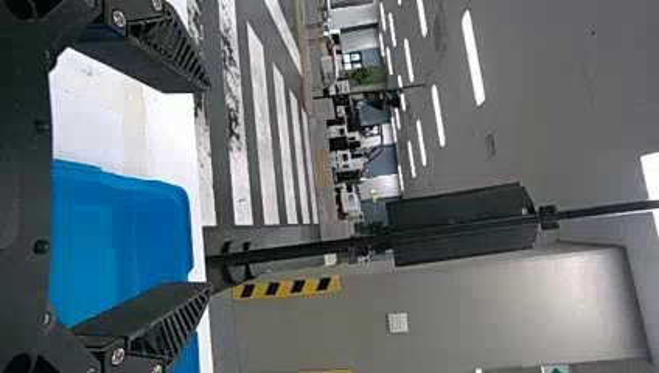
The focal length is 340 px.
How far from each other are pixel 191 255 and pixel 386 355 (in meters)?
2.149

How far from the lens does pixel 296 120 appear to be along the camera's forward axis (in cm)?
564.8

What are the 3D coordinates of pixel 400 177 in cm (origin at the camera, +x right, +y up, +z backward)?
(156.4, 16.7, -808.6)

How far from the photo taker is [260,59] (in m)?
3.953

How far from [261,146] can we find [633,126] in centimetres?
305.3

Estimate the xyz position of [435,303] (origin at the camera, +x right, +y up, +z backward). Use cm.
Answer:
(68.5, -80.6, -227.8)

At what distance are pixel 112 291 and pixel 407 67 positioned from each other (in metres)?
7.603

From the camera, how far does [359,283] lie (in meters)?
2.358

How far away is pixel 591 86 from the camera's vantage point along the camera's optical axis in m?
2.347

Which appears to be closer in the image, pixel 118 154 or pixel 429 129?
pixel 118 154

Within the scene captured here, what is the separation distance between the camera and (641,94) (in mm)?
1945

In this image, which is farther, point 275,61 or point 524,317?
point 275,61

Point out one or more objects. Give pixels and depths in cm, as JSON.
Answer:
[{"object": "bin", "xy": [123, 232], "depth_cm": 45.7}]

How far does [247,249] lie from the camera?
9.389ft

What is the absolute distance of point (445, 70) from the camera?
5.909 m

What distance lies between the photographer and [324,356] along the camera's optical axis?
2.328 metres

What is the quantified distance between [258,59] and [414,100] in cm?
414.8

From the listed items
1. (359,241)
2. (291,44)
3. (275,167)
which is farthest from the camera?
(291,44)
